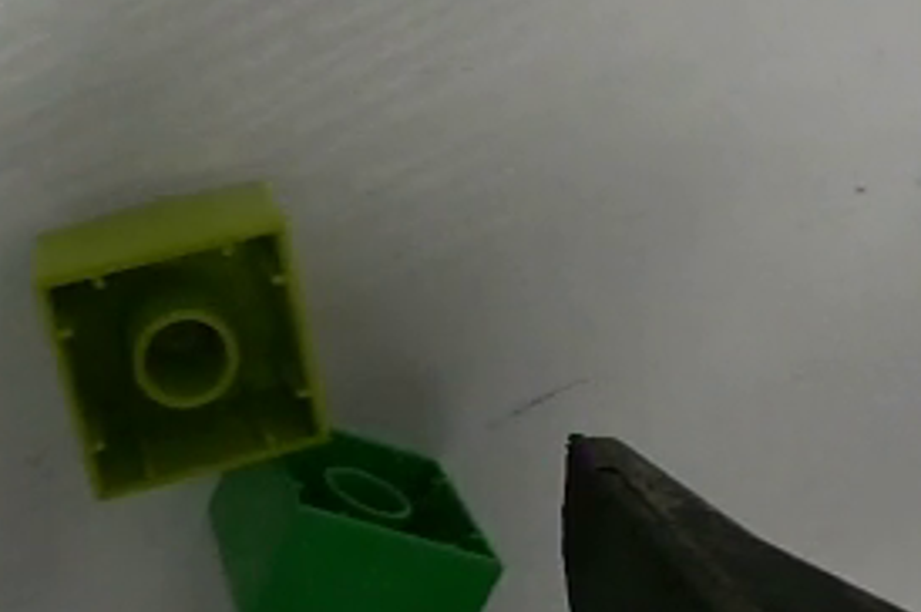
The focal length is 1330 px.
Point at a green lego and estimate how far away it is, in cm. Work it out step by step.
Pixel: (173, 311)
Edges: (149, 207), (214, 468)
Size in the image = sqrt((214 - 149)^2 + (468 - 207)^2) = 269 px
True size ≈ 3.5 cm
Distance from the camera = focal length * true size / size in the image = 1330 * 3.5 / 269 = 17.3 cm
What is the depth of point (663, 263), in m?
0.201
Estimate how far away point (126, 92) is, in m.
0.176
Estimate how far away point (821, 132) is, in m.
0.198
